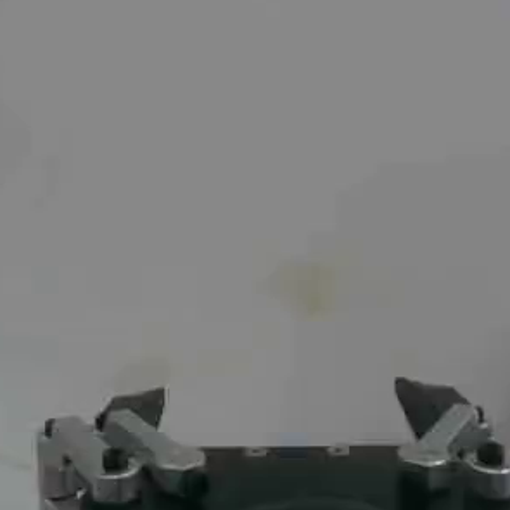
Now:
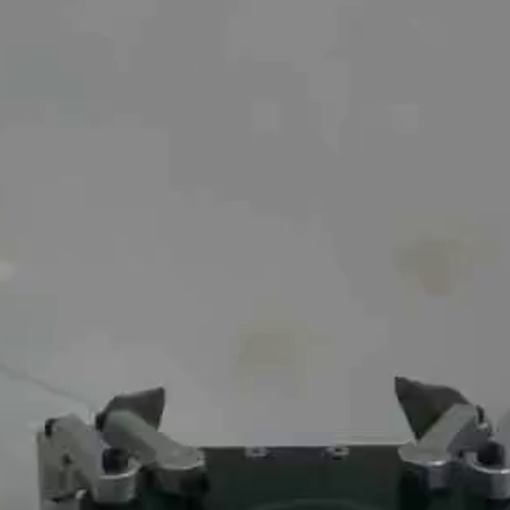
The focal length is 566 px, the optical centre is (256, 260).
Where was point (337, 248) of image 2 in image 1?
[210, 270]
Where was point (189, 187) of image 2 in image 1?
[58, 214]
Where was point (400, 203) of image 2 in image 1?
[269, 225]
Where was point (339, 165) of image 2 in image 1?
[208, 189]
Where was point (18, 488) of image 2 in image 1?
out of view
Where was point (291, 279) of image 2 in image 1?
[164, 303]
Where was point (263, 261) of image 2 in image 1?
[136, 286]
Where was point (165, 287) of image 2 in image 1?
[35, 316]
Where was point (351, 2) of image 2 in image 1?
[215, 32]
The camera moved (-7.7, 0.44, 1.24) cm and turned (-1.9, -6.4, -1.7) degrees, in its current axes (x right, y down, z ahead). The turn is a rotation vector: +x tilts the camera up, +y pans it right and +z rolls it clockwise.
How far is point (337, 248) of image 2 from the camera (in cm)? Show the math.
Same point in image 1: (210, 270)
Lens distortion: small
Without the rotation = (210, 270) rotated by (1.9, 6.4, 1.7) degrees = (273, 251)
Disparity in x = 273 - 337 = -64 px
Pixels from centre = 273 - 256 = 17 px
Depth = (focal length * move right - pixels from centre * move ahead) / disparity = (566 * (-7.7) - 17 * 1.24) / (-64) = (-4358.2 - 21.08) / (-64) = -4379.28 / (-64) = 68.4 cm
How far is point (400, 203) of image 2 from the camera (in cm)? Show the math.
Same point in image 1: (269, 225)
Lens distortion: small
Without the rotation = (269, 225) rotated by (1.9, 6.4, 1.7) degrees = (334, 207)
Disparity in x = 334 - 400 = -66 px
Pixels from centre = 334 - 256 = 78 px
Depth = (focal length * move right - pixels from centre * move ahead) / disparity = (566 * (-7.7) - 78 * 1.24) / (-66) = (-4358.2 - 96.72) / (-66) = -4454.92 / (-66) = 67.5 cm
